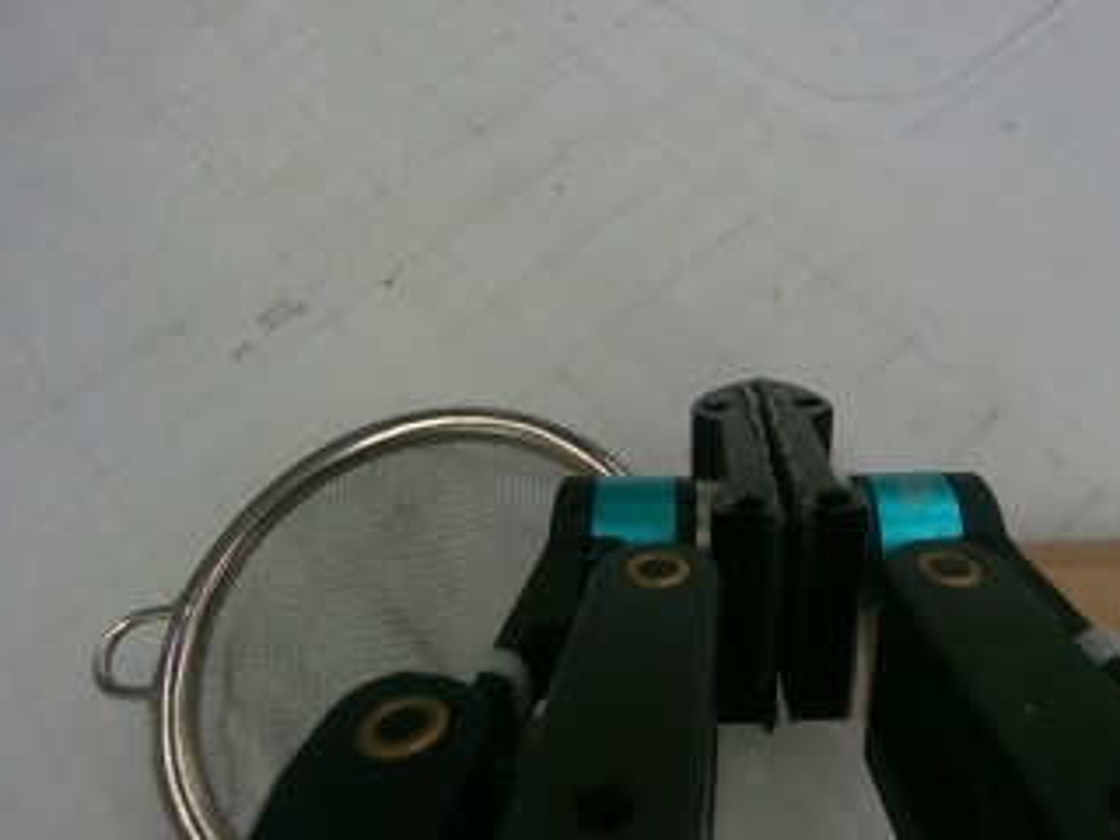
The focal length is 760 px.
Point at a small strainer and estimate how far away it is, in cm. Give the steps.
Pixel: (351, 586)
Edge pixels: (154, 730), (583, 440)
Apparent size = √((583 − 154)² + (730 − 440)²) = 518 px
Actual size ≈ 7.6 cm
Depth = focal length × actual size ÷ apparent size = 760 × 7.6 ÷ 518 = 11.2 cm
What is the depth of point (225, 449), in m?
0.13
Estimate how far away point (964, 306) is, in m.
0.14
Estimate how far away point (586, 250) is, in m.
0.15
